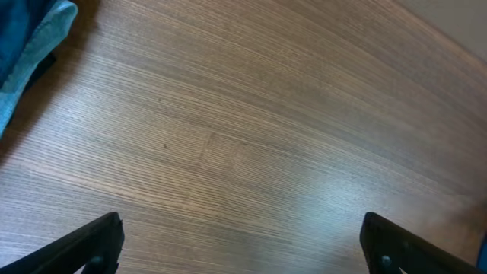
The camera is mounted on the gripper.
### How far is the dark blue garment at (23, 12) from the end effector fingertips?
23.2 cm

